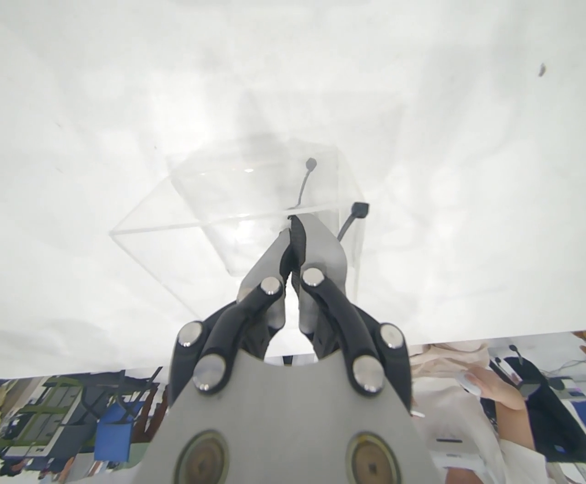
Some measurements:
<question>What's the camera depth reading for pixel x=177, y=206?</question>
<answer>116 mm or so.</answer>
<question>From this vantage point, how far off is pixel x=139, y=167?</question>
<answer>It's roughly 100 mm from the lens.</answer>
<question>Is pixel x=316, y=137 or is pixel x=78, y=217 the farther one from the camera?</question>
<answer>I'd go with pixel x=78, y=217.</answer>
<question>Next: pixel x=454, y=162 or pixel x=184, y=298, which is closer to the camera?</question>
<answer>It's pixel x=454, y=162.</answer>
